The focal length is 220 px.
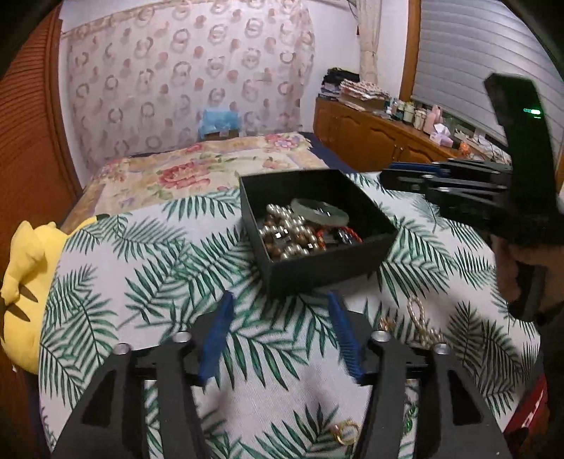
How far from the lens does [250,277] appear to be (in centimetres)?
20.6

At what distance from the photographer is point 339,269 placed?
0.19m

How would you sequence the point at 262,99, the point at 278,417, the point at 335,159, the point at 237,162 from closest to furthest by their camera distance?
the point at 278,417, the point at 237,162, the point at 335,159, the point at 262,99

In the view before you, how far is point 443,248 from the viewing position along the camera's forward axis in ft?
0.83

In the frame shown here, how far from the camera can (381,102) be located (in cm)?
138.2

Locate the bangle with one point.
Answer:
(319, 210)

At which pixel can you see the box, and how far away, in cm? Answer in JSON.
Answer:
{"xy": [327, 263], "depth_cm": 17.2}

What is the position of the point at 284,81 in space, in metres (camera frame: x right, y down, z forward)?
(0.031, -1.484, 1.628)

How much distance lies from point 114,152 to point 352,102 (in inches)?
85.25

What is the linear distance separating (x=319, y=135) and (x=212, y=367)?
2.33 metres

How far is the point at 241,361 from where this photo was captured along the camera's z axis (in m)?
0.15

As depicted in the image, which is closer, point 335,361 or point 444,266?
point 335,361

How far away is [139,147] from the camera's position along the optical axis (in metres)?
1.53

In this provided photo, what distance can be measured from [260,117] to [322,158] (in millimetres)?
1060

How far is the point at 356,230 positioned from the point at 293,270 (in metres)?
0.12

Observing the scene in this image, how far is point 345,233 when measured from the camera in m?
0.23

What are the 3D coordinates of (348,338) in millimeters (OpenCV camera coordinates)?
(26, 39, 76)

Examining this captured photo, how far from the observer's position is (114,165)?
94.9cm

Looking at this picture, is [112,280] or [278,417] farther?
[112,280]
